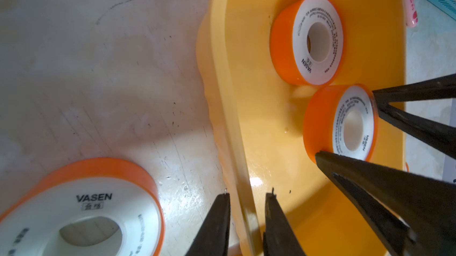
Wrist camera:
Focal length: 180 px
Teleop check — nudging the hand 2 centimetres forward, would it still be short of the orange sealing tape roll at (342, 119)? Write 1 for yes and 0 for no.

1

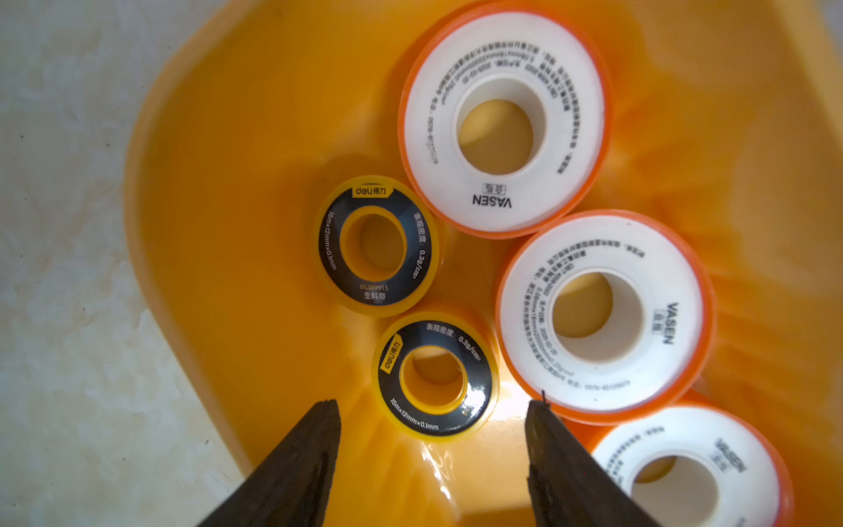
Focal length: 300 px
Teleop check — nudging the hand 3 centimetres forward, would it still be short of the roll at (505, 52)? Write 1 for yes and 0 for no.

1

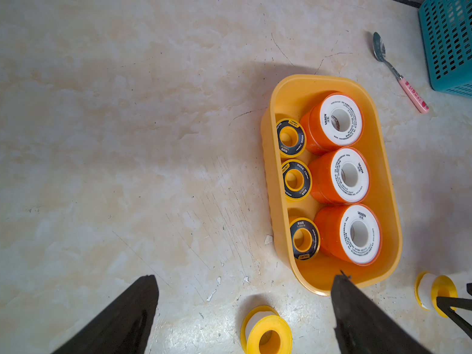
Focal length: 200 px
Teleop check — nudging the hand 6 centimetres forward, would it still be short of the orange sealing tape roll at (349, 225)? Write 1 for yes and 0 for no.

1

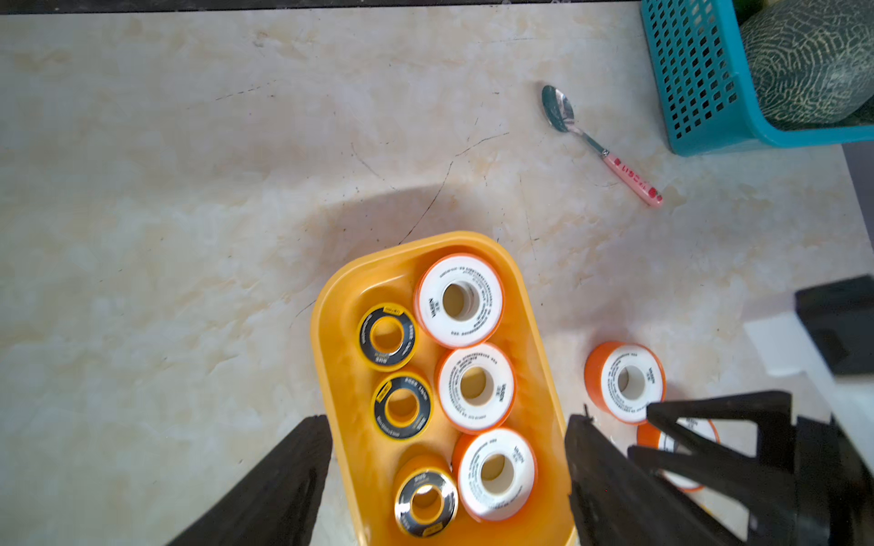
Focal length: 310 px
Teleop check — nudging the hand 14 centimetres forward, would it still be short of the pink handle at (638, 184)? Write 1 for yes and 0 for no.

1

